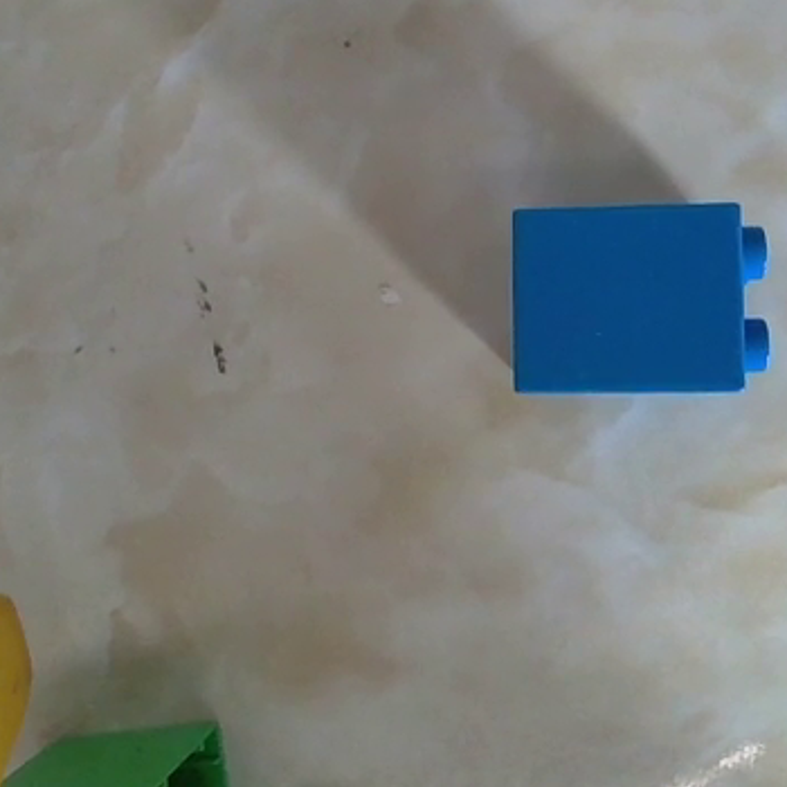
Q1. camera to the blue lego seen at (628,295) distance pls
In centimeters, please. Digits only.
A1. 14.8

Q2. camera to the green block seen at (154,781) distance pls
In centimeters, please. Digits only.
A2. 16.3

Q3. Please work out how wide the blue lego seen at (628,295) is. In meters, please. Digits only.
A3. 0.038

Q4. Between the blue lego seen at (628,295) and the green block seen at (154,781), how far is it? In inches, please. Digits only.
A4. 4.9

